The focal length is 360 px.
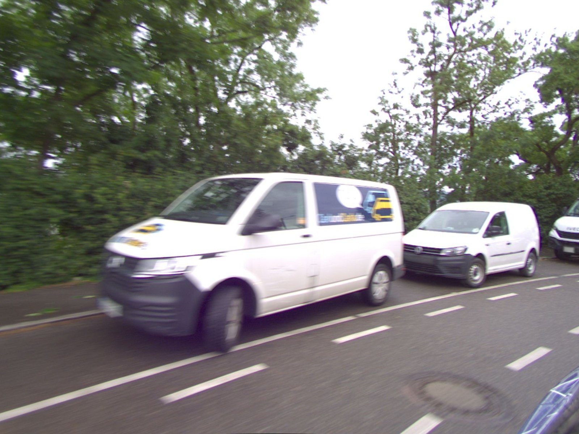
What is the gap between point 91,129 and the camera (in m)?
6.94

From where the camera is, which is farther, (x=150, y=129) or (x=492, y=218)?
(x=492, y=218)

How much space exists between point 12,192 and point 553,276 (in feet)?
38.5

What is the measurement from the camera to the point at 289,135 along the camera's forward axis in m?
10.8

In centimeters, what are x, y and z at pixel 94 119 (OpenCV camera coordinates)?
(-389, -187, 698)

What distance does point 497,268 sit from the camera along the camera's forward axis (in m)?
8.06

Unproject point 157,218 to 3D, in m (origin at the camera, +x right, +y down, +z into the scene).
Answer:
(-1.60, 0.01, 4.30)

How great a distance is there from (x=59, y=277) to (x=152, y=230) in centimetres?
383

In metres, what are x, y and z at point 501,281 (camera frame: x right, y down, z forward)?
(4.76, 1.39, 8.32)

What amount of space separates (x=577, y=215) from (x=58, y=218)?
15132mm

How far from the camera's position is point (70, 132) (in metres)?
7.29

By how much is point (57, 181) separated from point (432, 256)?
7235 millimetres

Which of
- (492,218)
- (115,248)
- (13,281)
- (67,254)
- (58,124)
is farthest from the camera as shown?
(492,218)

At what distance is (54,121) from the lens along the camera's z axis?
6.96 meters

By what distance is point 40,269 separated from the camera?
593cm

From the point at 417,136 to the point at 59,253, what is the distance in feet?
52.2

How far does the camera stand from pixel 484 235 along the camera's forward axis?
25.6 feet

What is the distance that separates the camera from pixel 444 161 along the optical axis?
17.7 meters

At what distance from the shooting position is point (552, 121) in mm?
18785

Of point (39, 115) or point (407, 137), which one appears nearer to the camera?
point (39, 115)

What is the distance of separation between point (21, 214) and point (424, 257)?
755 cm

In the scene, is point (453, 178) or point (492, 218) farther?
point (453, 178)

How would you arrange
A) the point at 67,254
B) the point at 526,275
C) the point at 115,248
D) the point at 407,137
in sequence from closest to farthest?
the point at 115,248
the point at 67,254
the point at 526,275
the point at 407,137
